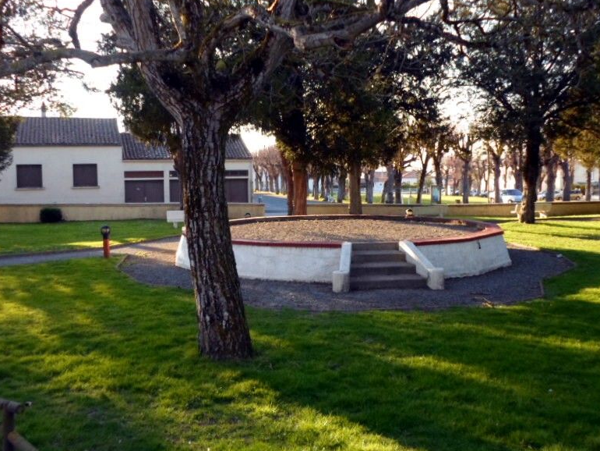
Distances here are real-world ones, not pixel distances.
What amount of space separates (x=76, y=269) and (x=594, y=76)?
12.4 metres

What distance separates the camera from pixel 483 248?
442 inches

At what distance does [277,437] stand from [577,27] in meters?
5.65

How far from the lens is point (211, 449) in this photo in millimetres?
4029

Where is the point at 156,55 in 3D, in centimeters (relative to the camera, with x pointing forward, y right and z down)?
(505, -122, -144)

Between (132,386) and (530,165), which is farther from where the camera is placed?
(530,165)

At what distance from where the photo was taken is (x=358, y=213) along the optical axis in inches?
900

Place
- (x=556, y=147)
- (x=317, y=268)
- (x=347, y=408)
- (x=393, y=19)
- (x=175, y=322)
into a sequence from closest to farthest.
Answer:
(x=347, y=408) → (x=393, y=19) → (x=175, y=322) → (x=317, y=268) → (x=556, y=147)

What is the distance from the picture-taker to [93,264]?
12.4 m

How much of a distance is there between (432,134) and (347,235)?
435 inches

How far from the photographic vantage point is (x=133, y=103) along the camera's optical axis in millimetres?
20651

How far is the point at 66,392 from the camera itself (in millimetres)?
5135

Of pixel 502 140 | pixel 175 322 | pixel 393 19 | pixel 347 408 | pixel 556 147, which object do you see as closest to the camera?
pixel 347 408

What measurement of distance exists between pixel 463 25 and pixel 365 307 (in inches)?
163

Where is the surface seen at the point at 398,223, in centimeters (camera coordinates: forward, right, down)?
(1475, 242, -5)

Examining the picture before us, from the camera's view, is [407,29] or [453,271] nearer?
[407,29]

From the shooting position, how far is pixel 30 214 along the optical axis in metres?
29.4

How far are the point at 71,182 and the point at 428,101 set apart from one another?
24.2 meters

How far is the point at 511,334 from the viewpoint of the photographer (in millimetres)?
6757

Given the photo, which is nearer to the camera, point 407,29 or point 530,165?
point 407,29

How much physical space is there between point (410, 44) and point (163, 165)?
3133 centimetres

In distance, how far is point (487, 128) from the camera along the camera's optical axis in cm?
2235

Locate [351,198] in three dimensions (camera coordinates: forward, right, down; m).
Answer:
(22.60, 1.92, -1.02)
